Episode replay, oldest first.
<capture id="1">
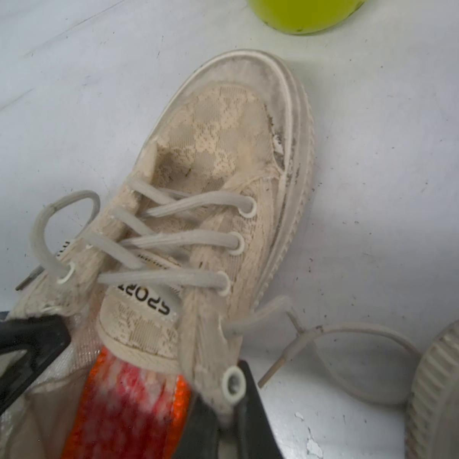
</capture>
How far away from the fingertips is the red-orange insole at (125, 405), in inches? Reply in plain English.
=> Straight-line range from the fingertips to the red-orange insole at (125, 405): 2.1 inches.
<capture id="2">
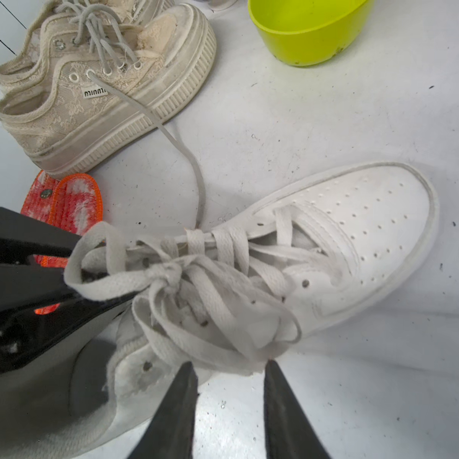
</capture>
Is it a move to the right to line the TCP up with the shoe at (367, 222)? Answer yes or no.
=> Yes
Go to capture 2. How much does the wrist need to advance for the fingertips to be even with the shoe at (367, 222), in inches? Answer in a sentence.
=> The fingertips would draw level with the shoe at (367, 222) after a forward move of 2.8 inches.
